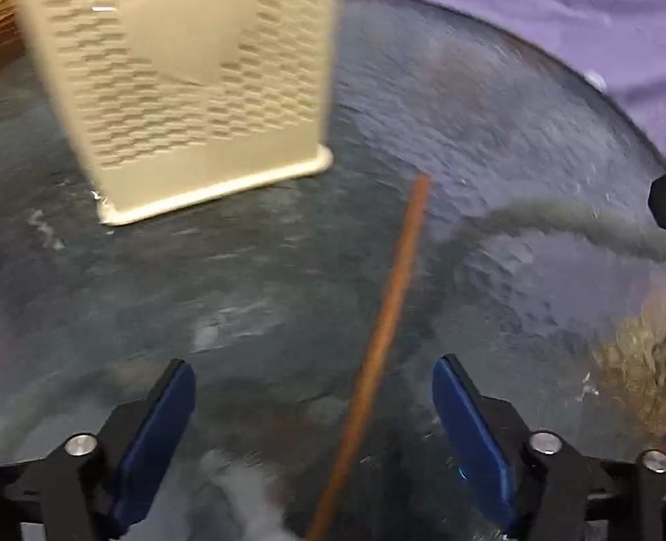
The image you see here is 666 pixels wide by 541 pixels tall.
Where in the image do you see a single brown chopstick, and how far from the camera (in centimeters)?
(371, 373), 16.3 centimeters

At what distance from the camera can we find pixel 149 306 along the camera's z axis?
175 mm

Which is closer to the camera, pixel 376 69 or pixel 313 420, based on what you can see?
pixel 313 420

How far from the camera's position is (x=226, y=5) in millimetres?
135

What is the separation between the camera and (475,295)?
0.189 metres

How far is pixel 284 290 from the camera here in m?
0.185

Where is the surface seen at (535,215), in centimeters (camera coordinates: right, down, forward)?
(12.0, -3.1, 22.4)

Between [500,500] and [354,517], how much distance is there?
0.078 meters

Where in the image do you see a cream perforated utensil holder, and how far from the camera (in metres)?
(189,69), 0.152 metres

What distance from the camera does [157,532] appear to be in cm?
11.8

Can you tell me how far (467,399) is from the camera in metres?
0.094

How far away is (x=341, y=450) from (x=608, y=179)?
0.267 metres

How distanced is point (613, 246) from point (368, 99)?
20.0 cm

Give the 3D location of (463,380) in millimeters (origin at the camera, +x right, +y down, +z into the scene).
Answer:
(34, 28, 101)

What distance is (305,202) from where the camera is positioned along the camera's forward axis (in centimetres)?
21.9

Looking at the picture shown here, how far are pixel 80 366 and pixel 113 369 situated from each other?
1.7cm

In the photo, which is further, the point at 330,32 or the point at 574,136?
the point at 574,136

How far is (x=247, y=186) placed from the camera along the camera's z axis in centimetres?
21.7

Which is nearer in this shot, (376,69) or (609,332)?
(609,332)
